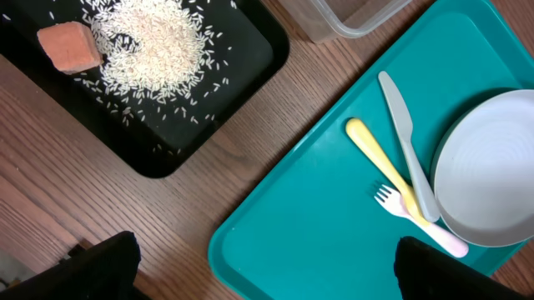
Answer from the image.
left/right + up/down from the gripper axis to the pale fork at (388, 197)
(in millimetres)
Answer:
Right: 139 millimetres, down: 113 millimetres.
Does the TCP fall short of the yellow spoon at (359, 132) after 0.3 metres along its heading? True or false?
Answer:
False.
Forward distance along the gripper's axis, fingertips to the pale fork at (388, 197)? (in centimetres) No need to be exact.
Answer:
19 centimetres.
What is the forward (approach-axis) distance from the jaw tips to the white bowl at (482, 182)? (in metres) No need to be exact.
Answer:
0.21 metres.
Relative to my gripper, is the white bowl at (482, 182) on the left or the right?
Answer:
Right.
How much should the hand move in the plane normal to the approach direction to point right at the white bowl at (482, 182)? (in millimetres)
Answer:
Right: 260 millimetres, down: 105 millimetres.
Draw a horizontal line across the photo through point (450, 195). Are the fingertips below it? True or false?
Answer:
True.
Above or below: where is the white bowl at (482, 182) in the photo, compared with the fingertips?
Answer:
Above.
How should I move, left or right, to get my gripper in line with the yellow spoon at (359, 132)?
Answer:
Right.
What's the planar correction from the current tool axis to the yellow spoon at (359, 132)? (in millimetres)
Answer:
Right: 98 millimetres, down: 39 millimetres.
